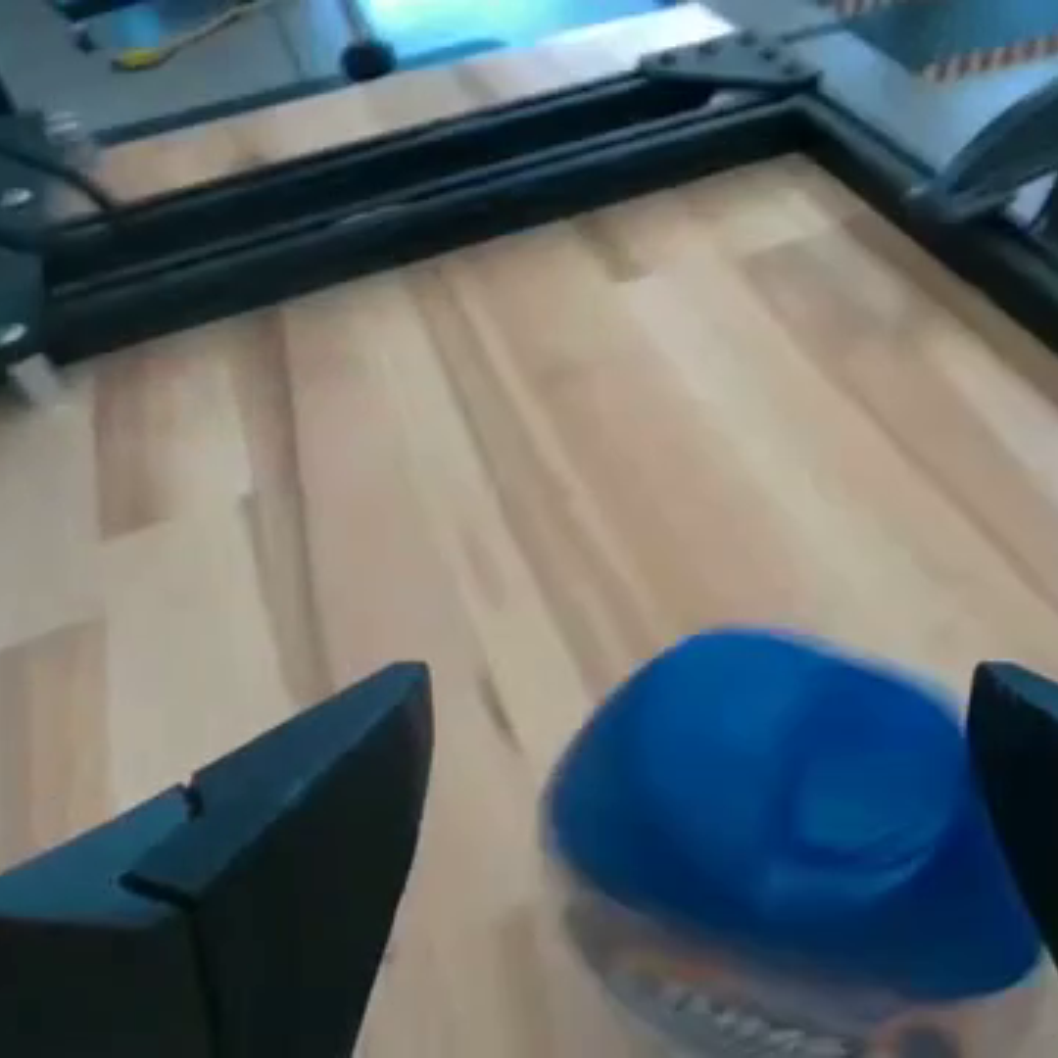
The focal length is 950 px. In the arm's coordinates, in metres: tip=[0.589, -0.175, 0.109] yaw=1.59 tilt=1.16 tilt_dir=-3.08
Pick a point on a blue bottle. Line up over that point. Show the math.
Blue bottle: at (794, 915)
Spot straight below the gripper: (729, 1019)
Error right in the picture ~ 0.007 m
Error up in the picture ~ -0.023 m (measured in the arm's xy plane; from this camera angle, the point appears above the landing spot)
Picture right, in the arm's axes = (cos(yaw), sin(yaw)) = (cos(1.59), sin(1.59)) = (-0.019, 1.000)
Picture up, in the arm's axes = (-sin(yaw), cos(yaw)) = (-1.000, -0.019)
Move = error right * picture right + error up * picture up = 0.007 * (-0.019, 1.000) + (-0.023) * (-1.000, -0.019) = (0.023, 0.007) m
Target = tip + move = (0.589, -0.175) + (0.023, 0.007) = (0.612, -0.168) m
Length of the move = sqrt(0.023**2 + 0.007**2) = 0.024 m
Lined up before the move (within 0.02 m)? 0.024 >= 0.02, so no
